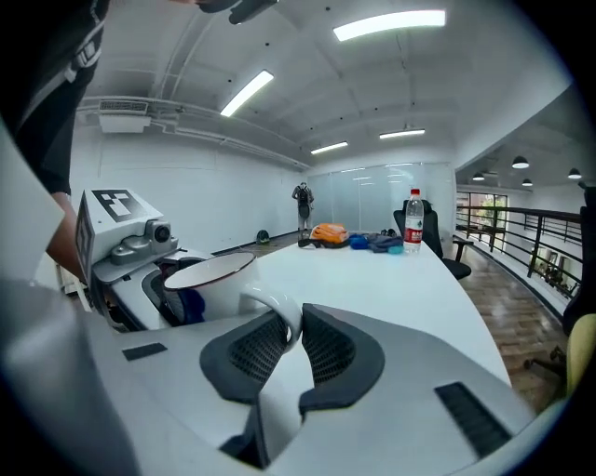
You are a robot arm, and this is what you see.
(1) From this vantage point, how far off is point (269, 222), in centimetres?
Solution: Approx. 448.9 cm
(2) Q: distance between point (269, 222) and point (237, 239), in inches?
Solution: Approx. 48.3 in
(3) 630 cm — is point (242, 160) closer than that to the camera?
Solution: Yes
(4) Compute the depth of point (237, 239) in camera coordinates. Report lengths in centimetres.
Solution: Approx. 368.2 cm
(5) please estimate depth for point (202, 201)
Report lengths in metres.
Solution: Approx. 2.939 m
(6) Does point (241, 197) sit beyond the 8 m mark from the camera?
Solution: No
